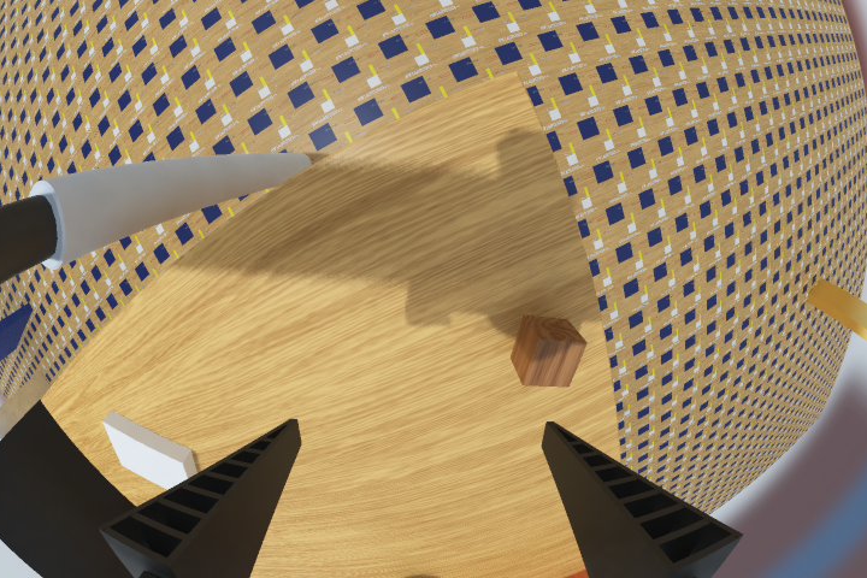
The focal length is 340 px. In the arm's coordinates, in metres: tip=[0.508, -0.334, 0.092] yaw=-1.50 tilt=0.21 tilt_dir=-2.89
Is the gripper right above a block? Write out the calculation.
Block: pixel (547, 352)
Going straight down, the gripper lands at: (416, 303)
Offset right in the image ≈ 0.084 m
Offset up in the image ≈ -0.018 m
Image right, in the arm's axes = (cos(yaw), sin(yaw)) = (cos(-1.50), sin(-1.50)) = (0.071, -0.997)
Image up, in the arm's axes = (-sin(yaw), cos(yaw)) = (0.997, 0.071)
Move = offset right * image right + offset up * image up = 0.084 * (0.071, -0.997) + (-0.018) * (0.997, 0.071) = (-0.012, -0.085) m
New position = tip + move = (0.508, -0.334) + (-0.012, -0.085) = (0.496, -0.419) m
Length of the move = sqrt((-0.012)^2 + (-0.085)^2) = 0.086 m
Lined up (within 0.02 m)? 0.086 >= 0.02, so no
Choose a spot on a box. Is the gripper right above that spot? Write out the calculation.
Box: pixel (149, 452)
Going straight down, the gripper lands at: (416, 303)
Offset right in the image ≈ -0.310 m
Offset up in the image ≈ -0.183 m
Image right, in the arm's axes = (cos(yaw), sin(yaw)) = (cos(-1.50), sin(-1.50)) = (0.071, -0.997)
Image up, in the arm's axes = (-sin(yaw), cos(yaw)) = (0.997, 0.071)
Move = offset right * image right + offset up * image up = -0.310 * (0.071, -0.997) + (-0.183) * (0.997, 0.071) = (-0.204, 0.296) m
New position = tip + move = (0.508, -0.334) + (-0.204, 0.296) = (0.304, -0.038) m
Length of the move = sqrt((-0.204)^2 + 0.296^2) = 0.359 m
Lined up (within 0.02 m)? 0.359 >= 0.02, so no
